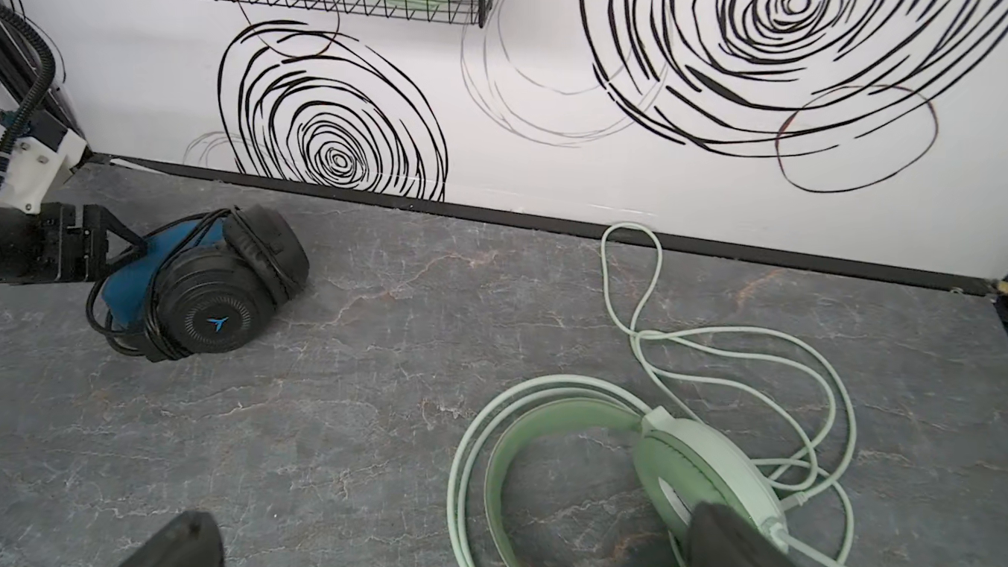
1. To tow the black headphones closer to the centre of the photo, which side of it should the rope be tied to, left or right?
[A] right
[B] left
A
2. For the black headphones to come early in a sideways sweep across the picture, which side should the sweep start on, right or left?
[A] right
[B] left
B
